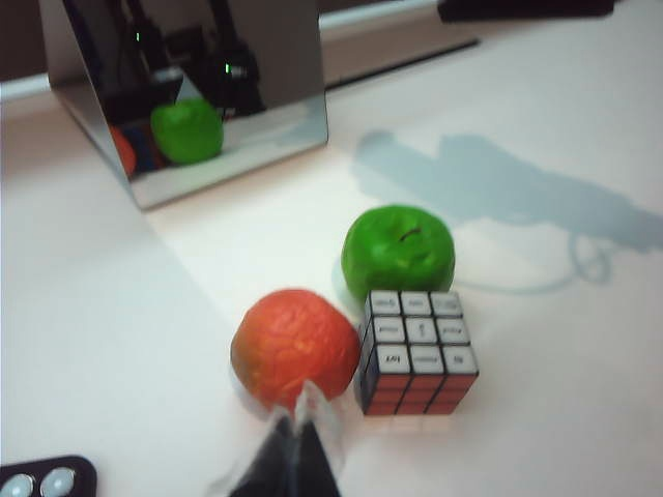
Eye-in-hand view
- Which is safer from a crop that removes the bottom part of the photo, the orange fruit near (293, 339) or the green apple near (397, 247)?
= the green apple
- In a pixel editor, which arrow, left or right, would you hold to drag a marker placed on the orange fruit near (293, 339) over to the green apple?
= right
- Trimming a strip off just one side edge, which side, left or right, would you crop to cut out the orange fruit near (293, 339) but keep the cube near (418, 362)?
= left
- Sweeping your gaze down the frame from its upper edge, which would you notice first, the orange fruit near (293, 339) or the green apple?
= the green apple
